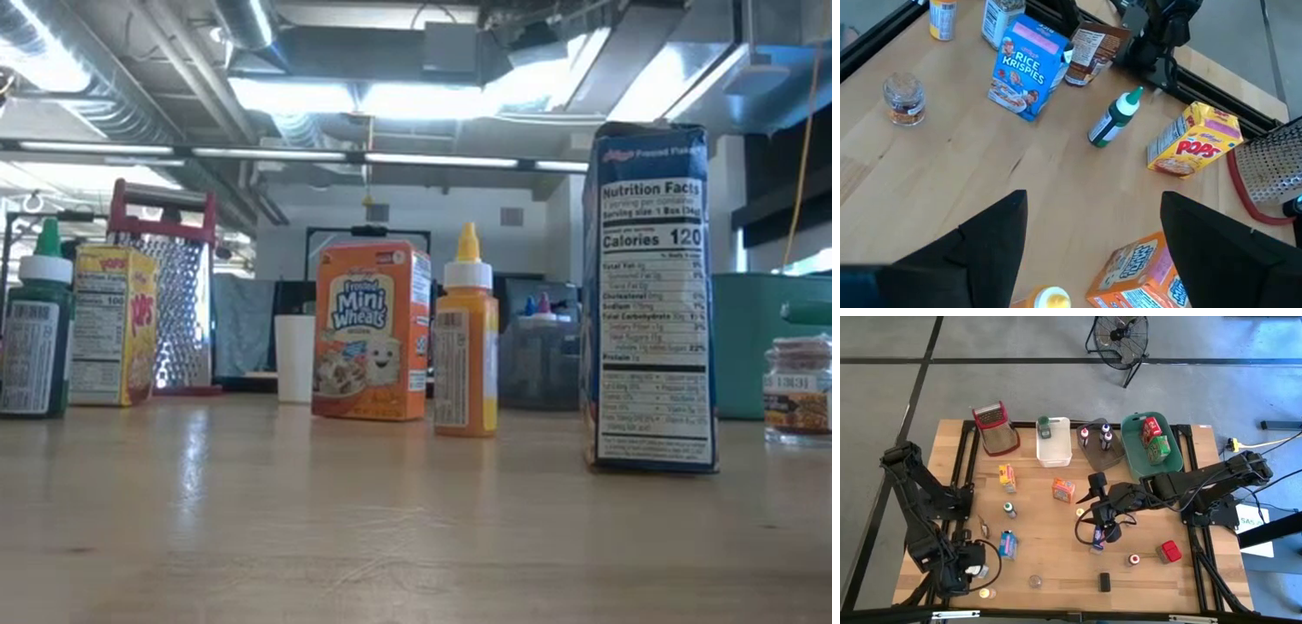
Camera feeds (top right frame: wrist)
Which gripper-frame move puts the fingers right at the yellow cap at column 1044, row 306, in millimeters? Format: JSON Count right and down and forward as positive.

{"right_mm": -30, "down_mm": 139, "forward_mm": 81}

